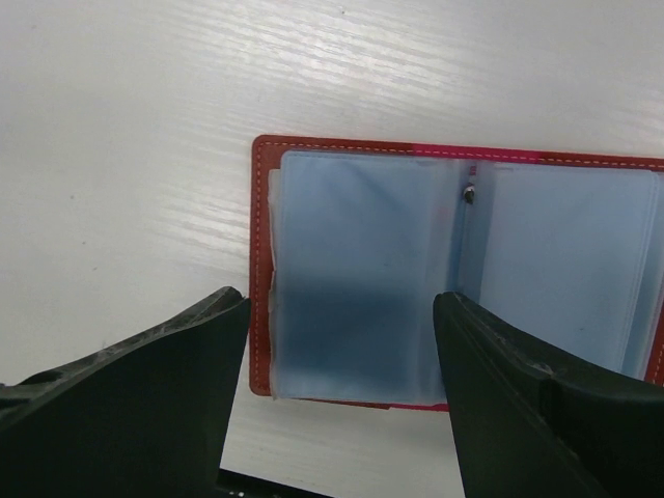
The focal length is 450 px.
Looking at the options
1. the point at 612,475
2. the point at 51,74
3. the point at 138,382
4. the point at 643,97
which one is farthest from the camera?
the point at 51,74

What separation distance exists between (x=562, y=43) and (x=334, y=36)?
77 millimetres

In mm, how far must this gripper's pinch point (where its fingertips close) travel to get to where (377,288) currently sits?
24

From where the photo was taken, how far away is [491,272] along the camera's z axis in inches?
6.39

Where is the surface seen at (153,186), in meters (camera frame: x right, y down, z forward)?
(-0.070, -0.025, 0.177)

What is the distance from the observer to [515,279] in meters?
0.162

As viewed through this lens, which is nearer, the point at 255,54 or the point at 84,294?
the point at 255,54

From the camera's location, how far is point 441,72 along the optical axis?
154 millimetres

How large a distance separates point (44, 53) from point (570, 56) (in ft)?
0.625

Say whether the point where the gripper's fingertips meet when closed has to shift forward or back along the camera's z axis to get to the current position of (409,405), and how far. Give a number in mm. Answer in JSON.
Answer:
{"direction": "forward", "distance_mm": 31}

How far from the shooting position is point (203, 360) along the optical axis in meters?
0.107

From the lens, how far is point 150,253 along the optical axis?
0.183 m

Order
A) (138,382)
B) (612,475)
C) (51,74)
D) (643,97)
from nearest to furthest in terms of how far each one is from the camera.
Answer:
1. (612,475)
2. (138,382)
3. (643,97)
4. (51,74)

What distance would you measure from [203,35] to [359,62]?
0.187 ft

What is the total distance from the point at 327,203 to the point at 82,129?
100 mm

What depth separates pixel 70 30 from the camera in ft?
0.548

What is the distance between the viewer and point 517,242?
16.0 centimetres

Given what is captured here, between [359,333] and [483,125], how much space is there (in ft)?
0.293

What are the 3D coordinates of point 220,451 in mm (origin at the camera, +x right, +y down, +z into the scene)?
(-30, 56, 123)

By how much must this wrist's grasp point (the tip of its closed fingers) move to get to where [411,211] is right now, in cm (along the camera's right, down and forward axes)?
(2.6, -3.1, 1.3)

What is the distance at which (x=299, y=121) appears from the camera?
0.164 m

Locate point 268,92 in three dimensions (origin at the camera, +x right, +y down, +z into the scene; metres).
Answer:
(-0.023, -0.057, 0.163)

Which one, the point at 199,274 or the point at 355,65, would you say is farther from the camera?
the point at 199,274

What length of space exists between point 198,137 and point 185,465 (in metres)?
0.117

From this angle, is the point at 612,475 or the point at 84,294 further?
the point at 84,294

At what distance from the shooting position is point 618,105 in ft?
0.486

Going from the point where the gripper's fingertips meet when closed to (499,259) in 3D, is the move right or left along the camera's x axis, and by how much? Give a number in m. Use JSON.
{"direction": "right", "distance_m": 0.059}
